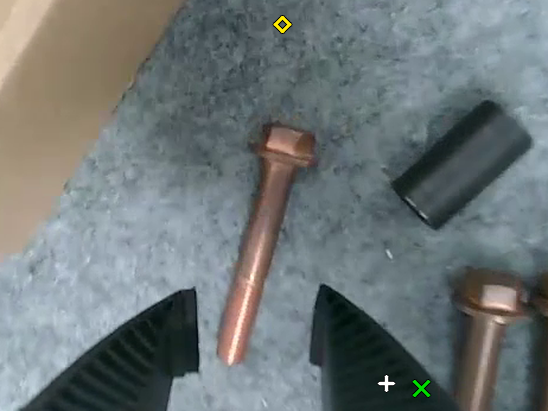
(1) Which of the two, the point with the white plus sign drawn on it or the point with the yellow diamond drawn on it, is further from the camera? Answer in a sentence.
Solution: The point with the yellow diamond drawn on it lies farther out.
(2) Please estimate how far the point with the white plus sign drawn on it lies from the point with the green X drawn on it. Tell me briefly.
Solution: About 6 mm.
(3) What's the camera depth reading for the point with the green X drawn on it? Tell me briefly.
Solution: 92 mm, roughly.
